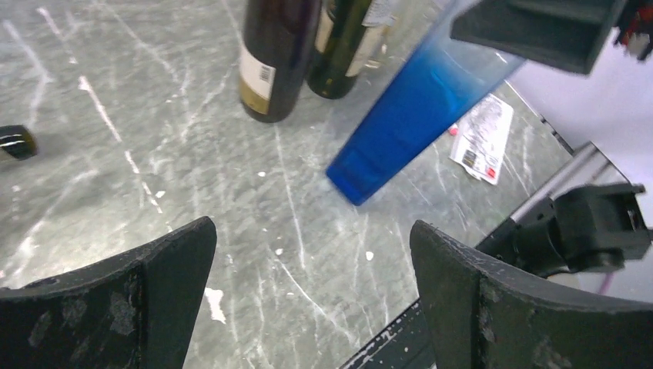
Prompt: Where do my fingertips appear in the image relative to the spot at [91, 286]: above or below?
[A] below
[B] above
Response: B

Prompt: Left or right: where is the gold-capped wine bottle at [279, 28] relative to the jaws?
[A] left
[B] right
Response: A

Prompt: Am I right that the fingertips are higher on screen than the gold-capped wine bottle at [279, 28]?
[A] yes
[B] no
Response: B

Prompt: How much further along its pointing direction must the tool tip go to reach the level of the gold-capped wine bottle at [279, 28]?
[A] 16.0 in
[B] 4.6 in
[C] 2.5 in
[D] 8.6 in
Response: D

